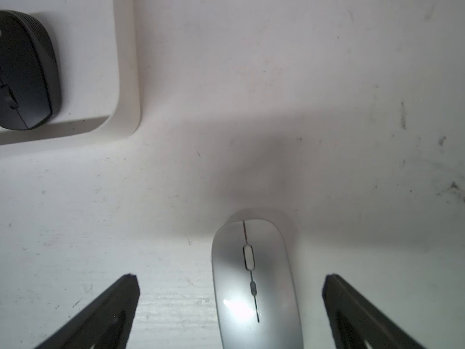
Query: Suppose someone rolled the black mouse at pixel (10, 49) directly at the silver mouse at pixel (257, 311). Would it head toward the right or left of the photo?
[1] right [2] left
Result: [1] right
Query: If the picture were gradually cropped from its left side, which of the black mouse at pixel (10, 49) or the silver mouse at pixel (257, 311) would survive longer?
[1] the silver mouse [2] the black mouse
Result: [1] the silver mouse
